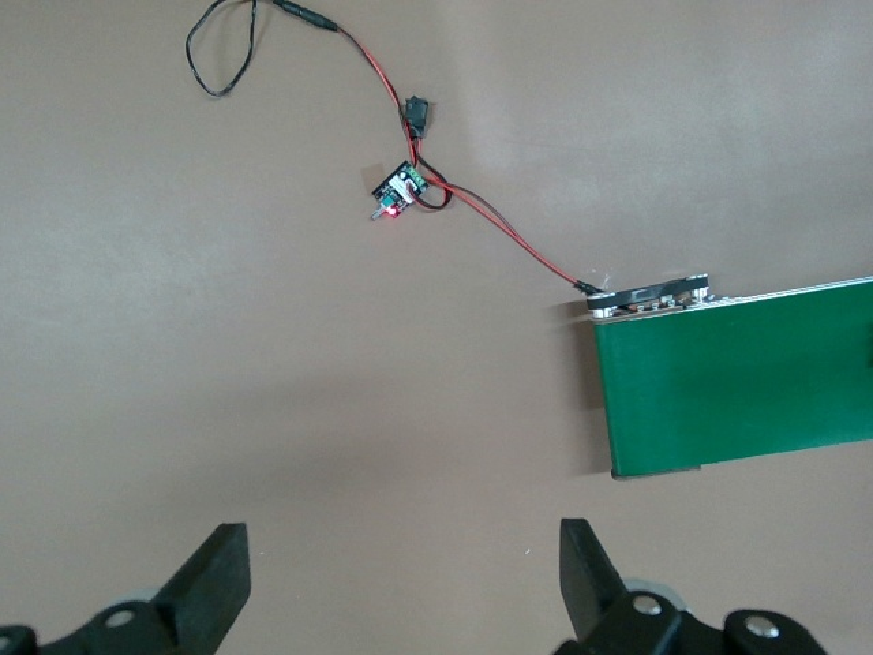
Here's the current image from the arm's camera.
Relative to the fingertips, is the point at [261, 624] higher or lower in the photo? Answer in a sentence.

The point at [261, 624] is lower in the photo.

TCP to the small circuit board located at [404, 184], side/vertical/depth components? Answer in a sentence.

You'd move 1.1 inches left, 7.1 inches up and 15.3 inches forward.

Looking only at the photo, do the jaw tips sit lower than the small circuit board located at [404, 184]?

Yes.

